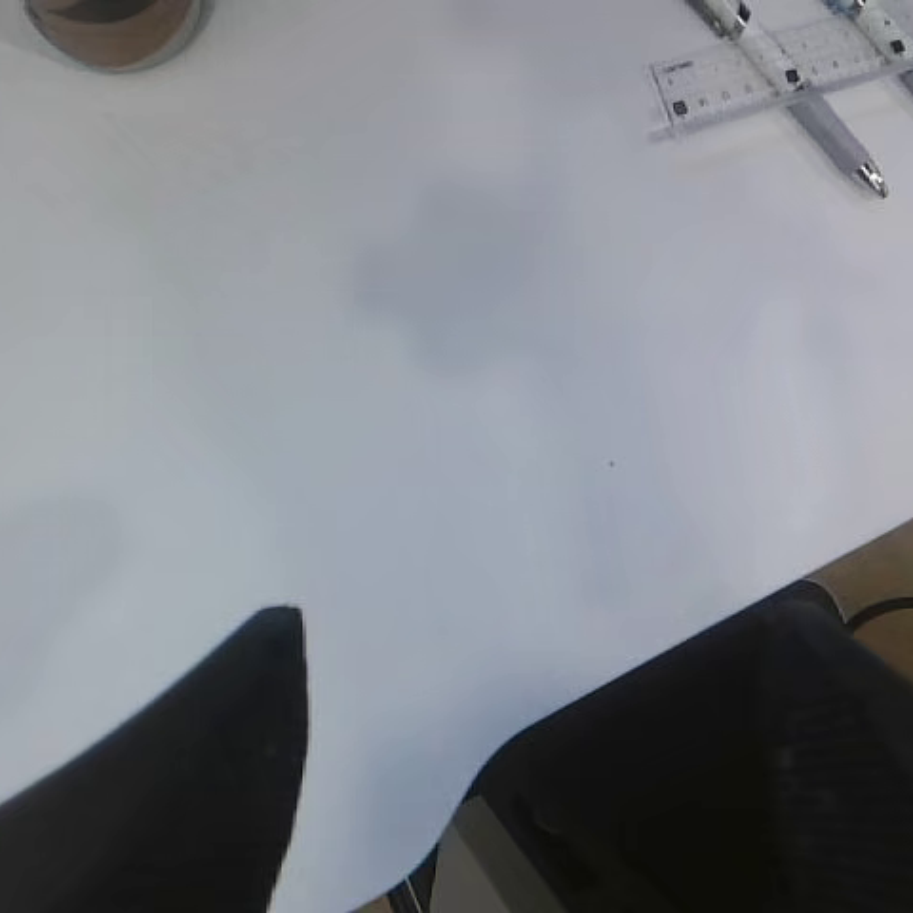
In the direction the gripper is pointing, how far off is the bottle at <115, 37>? The bottle at <115, 37> is 21.9 cm ahead.
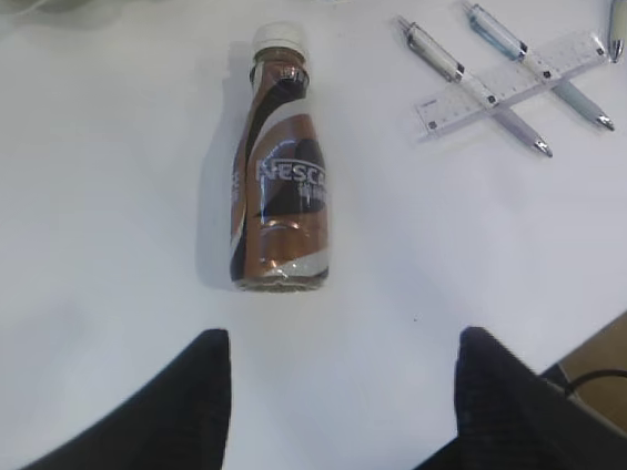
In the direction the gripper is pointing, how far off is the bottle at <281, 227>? The bottle at <281, 227> is 17.7 cm ahead.
